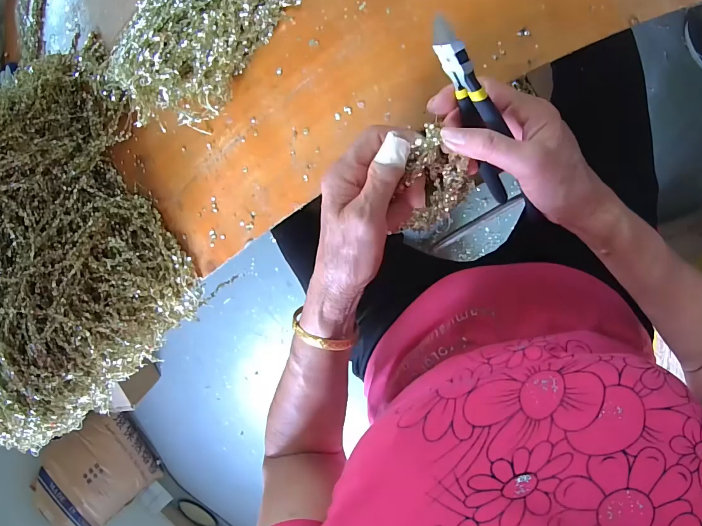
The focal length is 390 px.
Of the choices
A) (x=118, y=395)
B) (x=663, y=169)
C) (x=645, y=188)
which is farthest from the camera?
(x=118, y=395)

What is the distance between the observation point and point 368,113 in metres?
0.31

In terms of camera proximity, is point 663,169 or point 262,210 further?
point 663,169

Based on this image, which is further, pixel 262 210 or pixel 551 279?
pixel 262 210

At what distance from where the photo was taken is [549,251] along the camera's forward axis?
17.92 inches

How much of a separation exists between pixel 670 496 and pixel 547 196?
0.18 meters

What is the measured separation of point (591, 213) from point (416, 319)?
20.6 centimetres

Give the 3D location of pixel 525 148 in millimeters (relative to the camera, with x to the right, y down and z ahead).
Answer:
(98, -68, 202)

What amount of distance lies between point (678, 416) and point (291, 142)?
1.161ft

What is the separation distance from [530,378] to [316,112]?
0.27 m

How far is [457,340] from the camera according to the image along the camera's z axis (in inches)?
12.38

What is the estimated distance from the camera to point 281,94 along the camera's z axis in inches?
12.74

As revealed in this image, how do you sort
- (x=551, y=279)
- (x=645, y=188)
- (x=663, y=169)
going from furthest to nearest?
(x=663, y=169) > (x=645, y=188) > (x=551, y=279)

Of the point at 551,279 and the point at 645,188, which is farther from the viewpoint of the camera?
the point at 645,188

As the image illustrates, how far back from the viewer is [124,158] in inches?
15.07

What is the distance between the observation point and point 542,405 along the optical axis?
178mm

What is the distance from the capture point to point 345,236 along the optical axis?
0.800ft

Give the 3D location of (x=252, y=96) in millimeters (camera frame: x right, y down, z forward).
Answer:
(-95, -151, 329)

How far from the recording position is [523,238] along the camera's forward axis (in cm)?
46.4

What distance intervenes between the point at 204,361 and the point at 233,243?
3.308 feet

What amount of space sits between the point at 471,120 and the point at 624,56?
31.9 centimetres

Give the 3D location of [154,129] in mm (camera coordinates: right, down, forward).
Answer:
(-215, -141, 364)

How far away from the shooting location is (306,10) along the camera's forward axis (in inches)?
11.52
